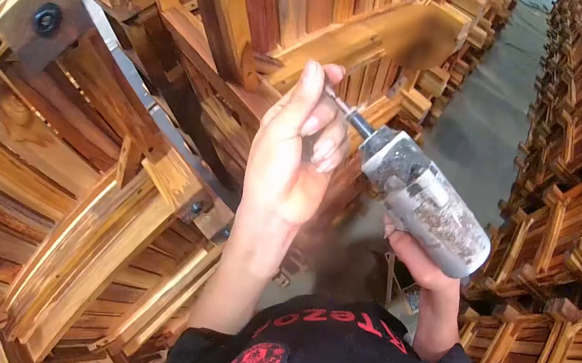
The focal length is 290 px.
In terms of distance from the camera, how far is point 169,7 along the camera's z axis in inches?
18.95

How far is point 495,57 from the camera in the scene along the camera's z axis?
82.39 inches

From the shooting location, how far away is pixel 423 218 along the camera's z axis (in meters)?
0.184

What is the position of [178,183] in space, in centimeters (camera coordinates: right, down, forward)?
(-12.8, 0.1, 30.8)

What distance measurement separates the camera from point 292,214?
22.6 centimetres

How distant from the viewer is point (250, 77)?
34.0cm

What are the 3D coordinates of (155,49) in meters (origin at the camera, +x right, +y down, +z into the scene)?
(-0.382, -0.366, 0.670)

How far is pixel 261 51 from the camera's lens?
37.4cm

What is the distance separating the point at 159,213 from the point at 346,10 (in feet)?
1.388

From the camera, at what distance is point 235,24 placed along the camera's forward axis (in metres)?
0.264

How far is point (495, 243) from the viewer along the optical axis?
4.493 feet

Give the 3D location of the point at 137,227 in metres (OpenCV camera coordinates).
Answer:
(-0.209, 0.061, 0.345)

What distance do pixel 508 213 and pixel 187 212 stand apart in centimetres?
186.0

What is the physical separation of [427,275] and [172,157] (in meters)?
0.302

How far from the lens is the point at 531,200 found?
3.875ft

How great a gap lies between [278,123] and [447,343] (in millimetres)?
354

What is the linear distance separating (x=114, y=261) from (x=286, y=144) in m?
0.299
